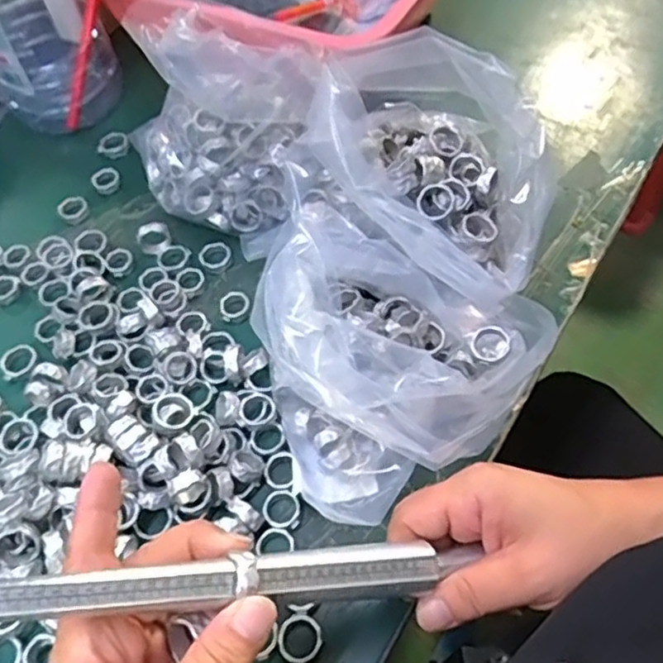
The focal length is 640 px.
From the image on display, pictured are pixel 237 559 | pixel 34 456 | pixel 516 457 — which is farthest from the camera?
pixel 516 457

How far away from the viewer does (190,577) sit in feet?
0.749

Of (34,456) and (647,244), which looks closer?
(34,456)

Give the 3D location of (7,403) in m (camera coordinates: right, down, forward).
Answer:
(-0.206, 0.045, 0.404)

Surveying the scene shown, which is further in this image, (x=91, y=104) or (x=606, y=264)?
(x=606, y=264)

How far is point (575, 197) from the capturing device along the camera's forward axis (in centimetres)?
44.7

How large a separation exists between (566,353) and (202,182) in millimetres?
893

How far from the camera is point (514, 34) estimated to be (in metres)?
0.552

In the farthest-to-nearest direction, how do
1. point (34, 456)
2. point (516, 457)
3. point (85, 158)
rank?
1. point (516, 457)
2. point (85, 158)
3. point (34, 456)

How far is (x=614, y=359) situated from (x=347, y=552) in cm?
102.3

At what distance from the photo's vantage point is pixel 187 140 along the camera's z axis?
44.1 cm

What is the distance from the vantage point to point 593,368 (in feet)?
3.762

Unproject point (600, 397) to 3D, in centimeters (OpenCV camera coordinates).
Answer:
(25.5, 6.2, 60.4)

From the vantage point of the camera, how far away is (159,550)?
0.803ft

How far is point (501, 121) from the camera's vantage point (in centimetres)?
37.3

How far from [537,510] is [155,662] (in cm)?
16.5

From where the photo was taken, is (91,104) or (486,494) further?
(91,104)

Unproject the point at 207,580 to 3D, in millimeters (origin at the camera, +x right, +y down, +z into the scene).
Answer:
(-45, 90, 230)

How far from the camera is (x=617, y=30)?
0.534m

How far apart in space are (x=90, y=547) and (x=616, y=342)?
112.0 cm

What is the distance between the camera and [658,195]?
4.164 ft

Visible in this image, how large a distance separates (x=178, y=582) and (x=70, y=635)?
0.127 feet

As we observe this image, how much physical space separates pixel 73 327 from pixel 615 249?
1164mm
